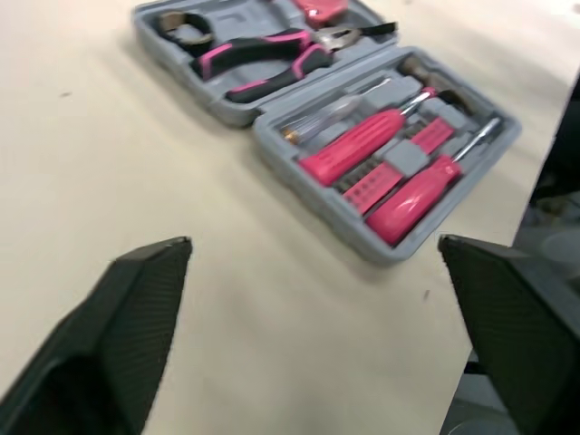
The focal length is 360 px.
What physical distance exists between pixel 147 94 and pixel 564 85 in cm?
41.9

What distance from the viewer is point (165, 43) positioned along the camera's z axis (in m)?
0.23

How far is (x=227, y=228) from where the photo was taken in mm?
194

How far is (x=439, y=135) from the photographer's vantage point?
0.827 ft

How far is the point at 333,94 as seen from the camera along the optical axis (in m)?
0.25

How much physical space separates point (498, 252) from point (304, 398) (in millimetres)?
116

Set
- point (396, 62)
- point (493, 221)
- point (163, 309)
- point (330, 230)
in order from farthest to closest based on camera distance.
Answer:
point (396, 62), point (493, 221), point (330, 230), point (163, 309)

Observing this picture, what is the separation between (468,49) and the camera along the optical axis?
0.37 metres

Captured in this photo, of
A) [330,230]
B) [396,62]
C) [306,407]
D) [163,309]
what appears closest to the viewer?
[163,309]

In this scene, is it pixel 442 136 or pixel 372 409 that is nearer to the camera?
pixel 372 409

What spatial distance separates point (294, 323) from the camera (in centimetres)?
17.5

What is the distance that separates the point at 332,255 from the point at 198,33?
190mm

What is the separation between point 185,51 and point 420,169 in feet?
0.58

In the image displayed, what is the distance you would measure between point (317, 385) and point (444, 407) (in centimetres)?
6.4

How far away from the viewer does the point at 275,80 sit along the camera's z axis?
0.799 feet

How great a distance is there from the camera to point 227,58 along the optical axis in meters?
0.25

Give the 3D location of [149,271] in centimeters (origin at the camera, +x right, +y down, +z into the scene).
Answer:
(-2.9, 1.0, 7.3)

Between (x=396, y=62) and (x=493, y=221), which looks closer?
(x=493, y=221)

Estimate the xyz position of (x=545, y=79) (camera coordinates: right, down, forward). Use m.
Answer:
(0.270, -0.151, 0.374)

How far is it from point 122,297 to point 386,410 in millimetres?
146

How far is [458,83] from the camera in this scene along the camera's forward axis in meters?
0.29

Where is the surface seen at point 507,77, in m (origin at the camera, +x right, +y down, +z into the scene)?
(0.220, -0.146, 0.357)

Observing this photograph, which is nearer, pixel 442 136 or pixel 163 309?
pixel 163 309
